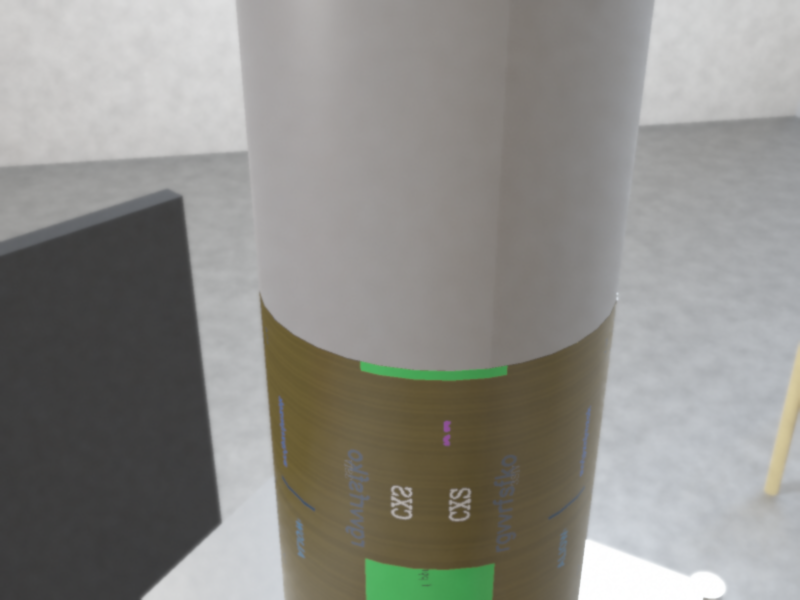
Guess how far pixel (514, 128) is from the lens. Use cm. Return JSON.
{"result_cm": 17.5}
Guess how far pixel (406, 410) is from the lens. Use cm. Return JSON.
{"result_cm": 20.5}
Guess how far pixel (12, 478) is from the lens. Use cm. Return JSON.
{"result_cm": 67.6}
